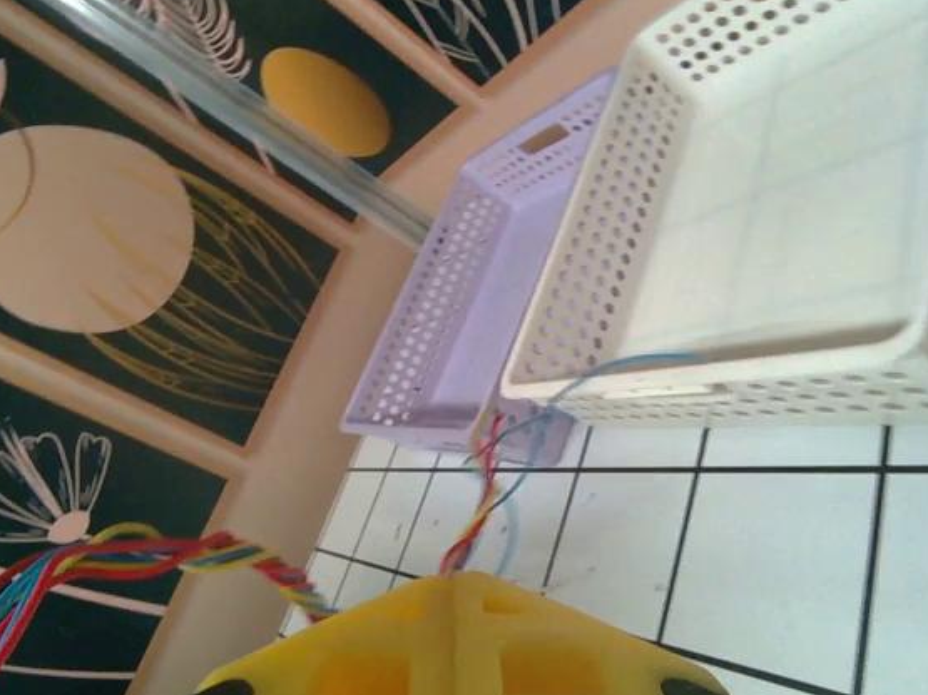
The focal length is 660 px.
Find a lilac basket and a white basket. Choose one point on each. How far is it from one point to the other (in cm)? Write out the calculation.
Lilac basket: pixel (430, 380), depth ≈ 70.5 cm
White basket: pixel (768, 221), depth ≈ 42.5 cm
Difference in the image plane ≈ 24.7 cm
Depth difference = 70.5 - 42.5 = 28.0 cm
Distance = sqrt(difference in the image plane^2 + depth difference^2) = sqrt(24.7^2 + 28.0^2) = 37.3 cm
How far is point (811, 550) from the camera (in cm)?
30.4
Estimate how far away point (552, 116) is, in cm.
61.2
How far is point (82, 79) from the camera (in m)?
0.789
